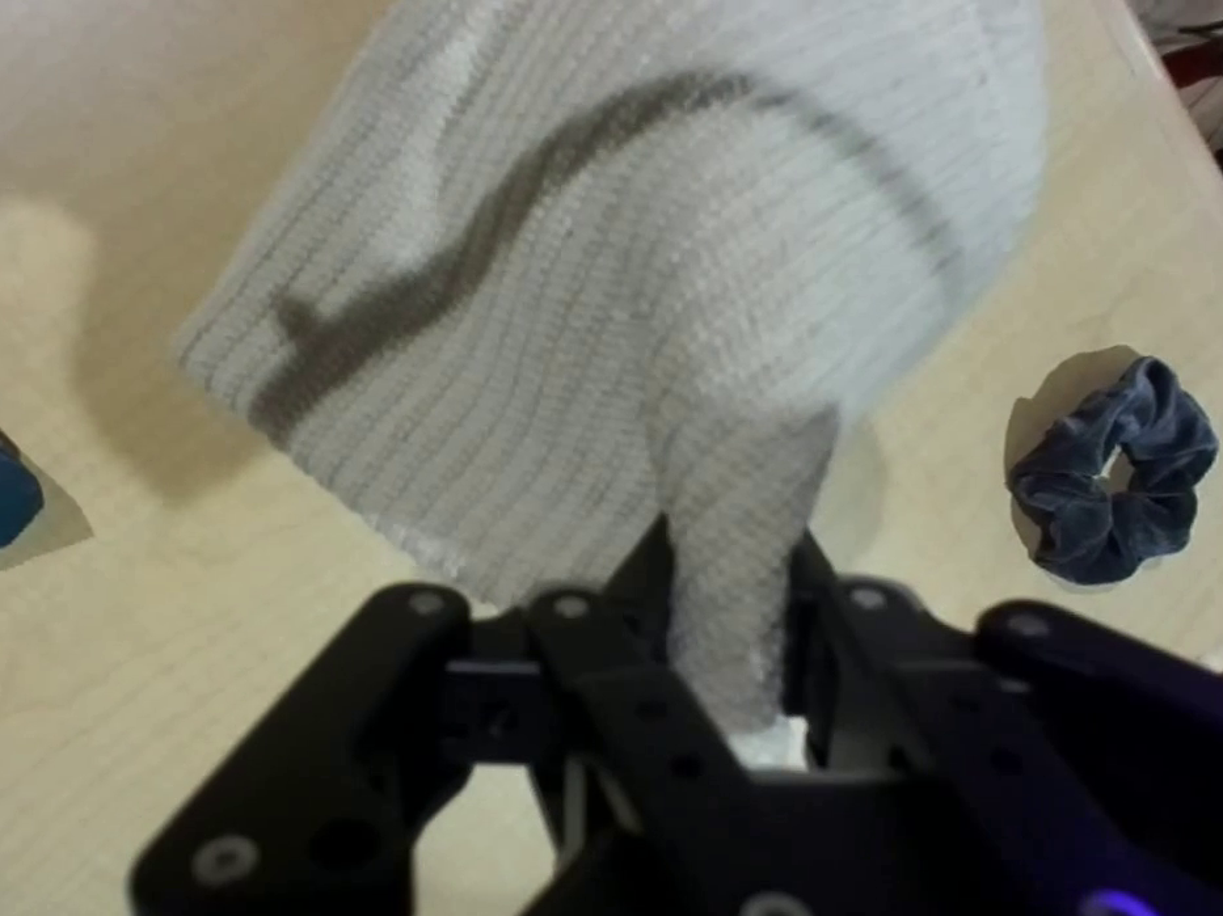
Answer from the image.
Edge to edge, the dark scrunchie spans 91 mm.
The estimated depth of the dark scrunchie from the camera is 431 mm.
